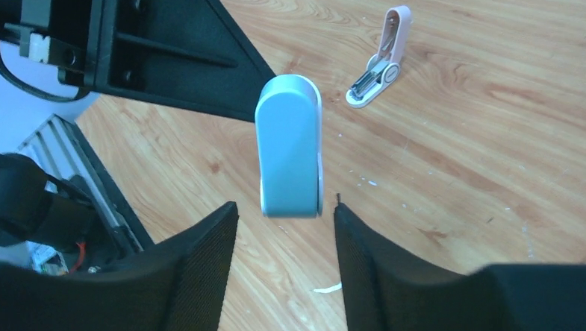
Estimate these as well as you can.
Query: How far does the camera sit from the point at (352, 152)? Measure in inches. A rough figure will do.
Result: It's roughly 13 inches from the lens.
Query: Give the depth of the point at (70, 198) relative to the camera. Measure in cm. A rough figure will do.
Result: Depth: 43 centimeters.
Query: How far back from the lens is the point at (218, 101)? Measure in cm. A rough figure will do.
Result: It's roughly 15 centimeters from the lens.
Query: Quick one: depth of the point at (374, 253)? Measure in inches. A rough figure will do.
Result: Depth: 3 inches.
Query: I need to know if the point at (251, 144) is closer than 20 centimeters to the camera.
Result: No.
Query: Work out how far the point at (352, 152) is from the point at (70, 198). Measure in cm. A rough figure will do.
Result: Straight line: 38 centimeters.
